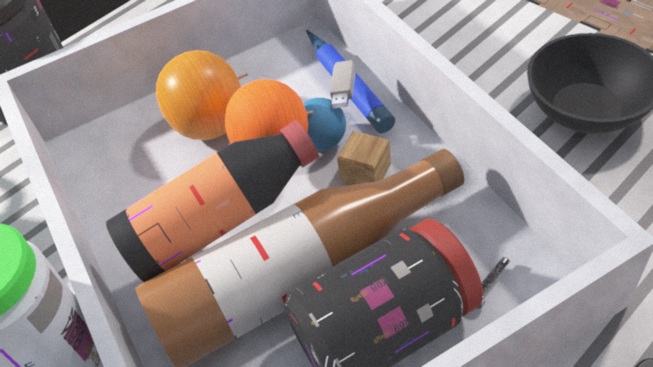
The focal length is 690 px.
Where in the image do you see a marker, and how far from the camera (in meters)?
[361, 89], 0.577 meters

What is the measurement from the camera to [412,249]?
0.41 metres

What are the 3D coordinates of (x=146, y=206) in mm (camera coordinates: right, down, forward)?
(-115, 15, 440)

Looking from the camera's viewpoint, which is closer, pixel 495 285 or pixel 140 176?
pixel 495 285

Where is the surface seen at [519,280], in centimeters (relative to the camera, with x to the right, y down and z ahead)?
(13.0, 6.6, 46.7)

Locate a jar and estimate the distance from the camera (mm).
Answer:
[385, 299], 394 mm

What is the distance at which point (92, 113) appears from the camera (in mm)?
612

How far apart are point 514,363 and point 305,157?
0.602 feet

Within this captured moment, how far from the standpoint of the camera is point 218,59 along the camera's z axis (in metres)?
0.55

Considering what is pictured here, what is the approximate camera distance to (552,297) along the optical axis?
377mm

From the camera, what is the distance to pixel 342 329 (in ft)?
1.27

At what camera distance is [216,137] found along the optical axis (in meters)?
0.59

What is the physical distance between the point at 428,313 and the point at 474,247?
0.340 feet

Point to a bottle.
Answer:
(282, 257)

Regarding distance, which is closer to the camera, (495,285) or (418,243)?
(418,243)

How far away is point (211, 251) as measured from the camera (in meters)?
0.44

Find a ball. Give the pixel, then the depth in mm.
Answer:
[324,123], 531 mm

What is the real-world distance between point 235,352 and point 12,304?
15.1 centimetres

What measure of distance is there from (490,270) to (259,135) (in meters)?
0.18

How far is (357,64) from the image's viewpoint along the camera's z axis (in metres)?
0.62

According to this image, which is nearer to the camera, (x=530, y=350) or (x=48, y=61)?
(x=530, y=350)
